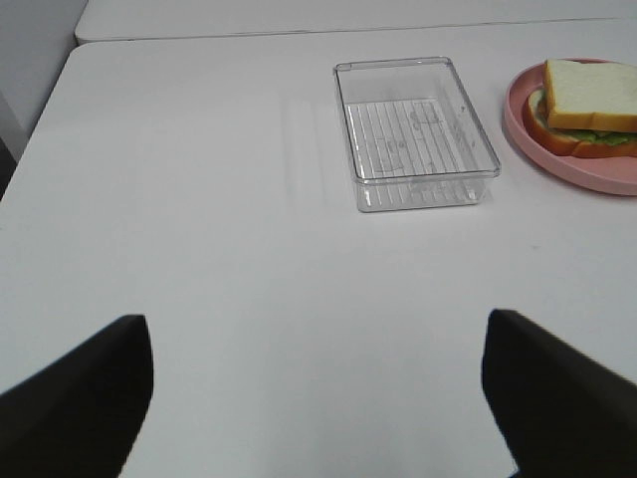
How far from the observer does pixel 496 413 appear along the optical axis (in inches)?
4.53

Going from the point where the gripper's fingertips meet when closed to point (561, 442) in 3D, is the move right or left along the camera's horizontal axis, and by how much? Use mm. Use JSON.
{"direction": "right", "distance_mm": 44}

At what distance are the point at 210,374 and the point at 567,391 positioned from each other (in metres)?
0.320

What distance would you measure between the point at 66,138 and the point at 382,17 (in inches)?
18.09

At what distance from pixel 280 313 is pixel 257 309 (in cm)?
1.9

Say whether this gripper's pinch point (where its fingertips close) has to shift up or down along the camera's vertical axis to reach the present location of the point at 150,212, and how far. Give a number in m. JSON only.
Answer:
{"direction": "up", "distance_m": 0.036}

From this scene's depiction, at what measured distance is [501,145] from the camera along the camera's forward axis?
537mm

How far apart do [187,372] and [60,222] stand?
0.679ft

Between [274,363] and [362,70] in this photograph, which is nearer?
[274,363]

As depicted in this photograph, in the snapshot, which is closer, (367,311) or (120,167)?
(367,311)

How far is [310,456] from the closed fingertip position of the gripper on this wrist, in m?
0.247

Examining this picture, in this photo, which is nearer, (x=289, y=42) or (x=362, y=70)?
(x=362, y=70)

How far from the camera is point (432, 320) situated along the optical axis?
1.309 feet

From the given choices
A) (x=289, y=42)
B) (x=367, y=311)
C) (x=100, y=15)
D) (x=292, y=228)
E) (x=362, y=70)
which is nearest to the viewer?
(x=367, y=311)

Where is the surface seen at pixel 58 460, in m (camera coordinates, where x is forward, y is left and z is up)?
(0.079, 0.041, -0.039)

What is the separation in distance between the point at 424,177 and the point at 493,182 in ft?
0.334

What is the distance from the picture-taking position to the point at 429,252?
0.444 metres

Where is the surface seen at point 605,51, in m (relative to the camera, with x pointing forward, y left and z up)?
(0.660, -0.384, 0.221)

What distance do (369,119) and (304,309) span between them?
258mm

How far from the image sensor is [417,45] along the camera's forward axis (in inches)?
26.45

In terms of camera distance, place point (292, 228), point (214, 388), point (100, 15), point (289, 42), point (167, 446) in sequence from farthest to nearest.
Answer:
point (100, 15)
point (289, 42)
point (292, 228)
point (214, 388)
point (167, 446)

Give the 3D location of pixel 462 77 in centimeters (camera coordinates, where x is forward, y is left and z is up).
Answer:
(62.3, -18.4, 17.7)

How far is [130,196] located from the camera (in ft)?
1.604

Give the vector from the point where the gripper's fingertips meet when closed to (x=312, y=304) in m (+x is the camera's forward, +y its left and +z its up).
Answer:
(0.287, 0.004, -0.041)

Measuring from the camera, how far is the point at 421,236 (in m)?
0.456

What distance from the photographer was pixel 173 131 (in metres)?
0.554

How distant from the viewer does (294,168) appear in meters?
0.514
